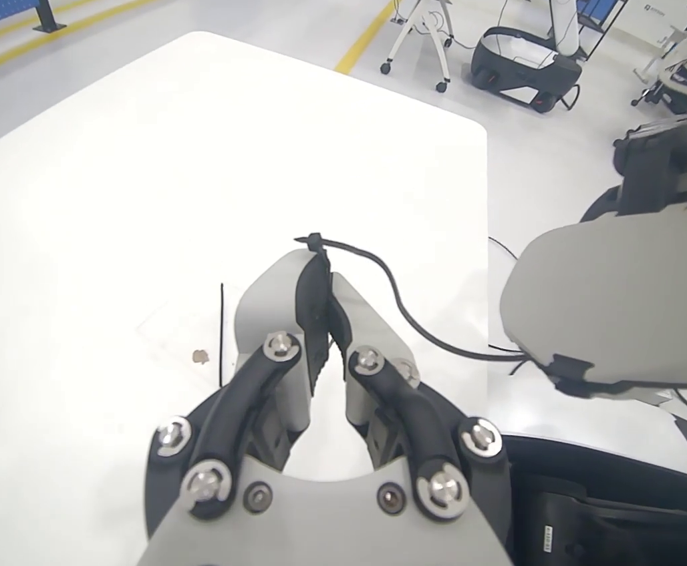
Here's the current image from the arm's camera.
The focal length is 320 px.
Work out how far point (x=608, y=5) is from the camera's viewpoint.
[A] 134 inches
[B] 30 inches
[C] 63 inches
[A]
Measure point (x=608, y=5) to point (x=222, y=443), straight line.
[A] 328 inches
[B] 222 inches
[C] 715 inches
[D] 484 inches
[B]
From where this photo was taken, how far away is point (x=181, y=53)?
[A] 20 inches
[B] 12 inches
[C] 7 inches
[A]
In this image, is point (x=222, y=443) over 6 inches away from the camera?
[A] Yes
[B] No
[B]
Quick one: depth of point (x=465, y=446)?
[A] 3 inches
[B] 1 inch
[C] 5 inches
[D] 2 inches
[A]
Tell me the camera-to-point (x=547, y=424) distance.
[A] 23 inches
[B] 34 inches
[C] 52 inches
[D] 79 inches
[A]
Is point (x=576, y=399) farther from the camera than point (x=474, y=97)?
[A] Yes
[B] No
[B]
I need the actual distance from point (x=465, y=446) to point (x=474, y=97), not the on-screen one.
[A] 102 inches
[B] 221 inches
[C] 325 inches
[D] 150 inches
[A]
